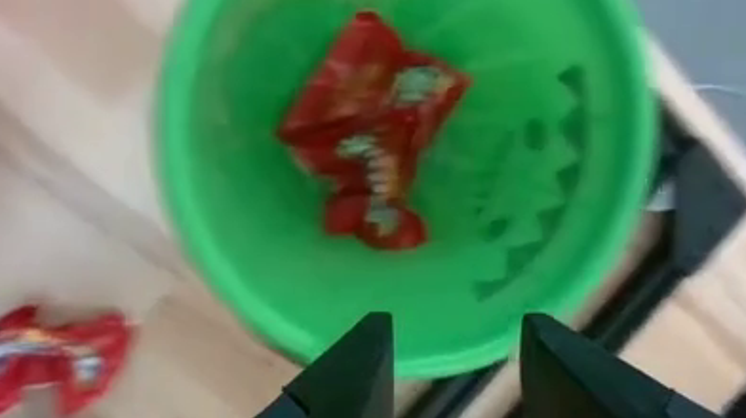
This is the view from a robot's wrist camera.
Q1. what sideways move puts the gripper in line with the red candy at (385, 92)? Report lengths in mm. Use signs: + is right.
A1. -25

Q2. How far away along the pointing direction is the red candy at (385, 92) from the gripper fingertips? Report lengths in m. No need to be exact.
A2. 0.22

